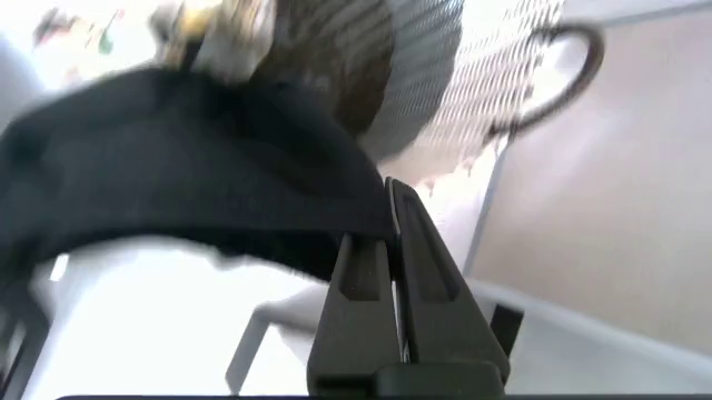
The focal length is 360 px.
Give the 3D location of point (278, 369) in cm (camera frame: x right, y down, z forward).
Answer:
(-12.7, 29.8, 61.8)

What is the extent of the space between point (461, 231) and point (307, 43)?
696mm

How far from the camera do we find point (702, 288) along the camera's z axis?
0.691 metres

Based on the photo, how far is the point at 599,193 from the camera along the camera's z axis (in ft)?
2.866

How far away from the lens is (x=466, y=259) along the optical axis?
108.3cm

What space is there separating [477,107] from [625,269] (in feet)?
2.149

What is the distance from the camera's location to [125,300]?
615mm

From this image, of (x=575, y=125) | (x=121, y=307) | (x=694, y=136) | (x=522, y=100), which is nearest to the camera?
(x=522, y=100)

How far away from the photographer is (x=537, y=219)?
0.966 metres

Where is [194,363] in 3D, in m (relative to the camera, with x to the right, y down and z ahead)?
(-0.304, 0.321, 0.685)

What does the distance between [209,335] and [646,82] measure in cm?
115.9

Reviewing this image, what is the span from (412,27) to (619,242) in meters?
0.677

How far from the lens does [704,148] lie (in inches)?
29.69

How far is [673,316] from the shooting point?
2.324ft

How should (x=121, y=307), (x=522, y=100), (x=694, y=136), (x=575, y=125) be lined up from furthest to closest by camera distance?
(x=575, y=125) > (x=694, y=136) > (x=121, y=307) > (x=522, y=100)

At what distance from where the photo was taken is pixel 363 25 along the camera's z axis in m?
0.678

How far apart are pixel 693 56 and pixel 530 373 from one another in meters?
0.877

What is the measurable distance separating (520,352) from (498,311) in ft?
0.435

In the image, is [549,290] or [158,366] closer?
[158,366]

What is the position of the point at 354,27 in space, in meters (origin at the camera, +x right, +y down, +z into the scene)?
(0.005, -0.328, 0.689)

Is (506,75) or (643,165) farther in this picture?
(643,165)

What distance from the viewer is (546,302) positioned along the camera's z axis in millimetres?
884

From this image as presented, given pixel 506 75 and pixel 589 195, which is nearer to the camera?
pixel 506 75
